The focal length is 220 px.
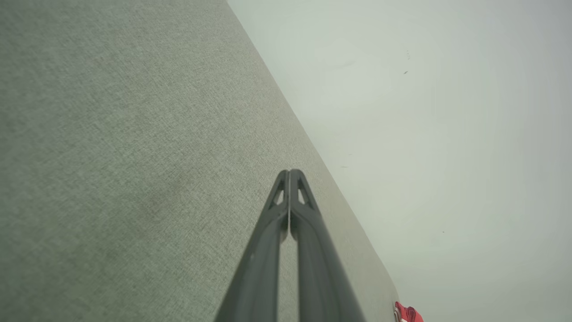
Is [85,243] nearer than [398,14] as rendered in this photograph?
Yes

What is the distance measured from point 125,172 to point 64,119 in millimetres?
46

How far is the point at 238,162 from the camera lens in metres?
0.24

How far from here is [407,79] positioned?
20.32 inches

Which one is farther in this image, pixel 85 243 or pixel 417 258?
pixel 417 258

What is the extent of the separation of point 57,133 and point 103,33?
0.10m

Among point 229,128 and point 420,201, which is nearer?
point 229,128

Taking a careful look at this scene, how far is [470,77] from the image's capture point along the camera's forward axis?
18.65 inches

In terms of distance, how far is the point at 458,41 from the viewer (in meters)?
0.44

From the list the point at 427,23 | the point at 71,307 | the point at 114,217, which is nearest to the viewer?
the point at 71,307

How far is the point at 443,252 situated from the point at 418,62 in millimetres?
653

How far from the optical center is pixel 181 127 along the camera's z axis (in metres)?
0.20

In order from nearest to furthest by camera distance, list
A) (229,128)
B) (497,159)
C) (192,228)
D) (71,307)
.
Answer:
(71,307) < (192,228) < (229,128) < (497,159)

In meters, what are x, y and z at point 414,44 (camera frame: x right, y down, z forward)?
(0.289, -0.287, 0.478)

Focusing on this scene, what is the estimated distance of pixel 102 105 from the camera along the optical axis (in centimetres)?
14.7

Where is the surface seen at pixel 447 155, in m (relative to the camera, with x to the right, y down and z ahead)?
(0.447, -0.041, 0.589)

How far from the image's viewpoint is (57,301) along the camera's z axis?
0.10 meters

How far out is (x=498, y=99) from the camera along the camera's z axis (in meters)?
0.47

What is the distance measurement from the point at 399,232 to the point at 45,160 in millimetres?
851

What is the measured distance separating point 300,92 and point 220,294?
0.51m

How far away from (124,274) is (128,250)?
0.01 m

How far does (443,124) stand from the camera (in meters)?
0.55

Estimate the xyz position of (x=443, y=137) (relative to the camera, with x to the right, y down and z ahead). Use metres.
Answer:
(0.419, -0.088, 0.568)
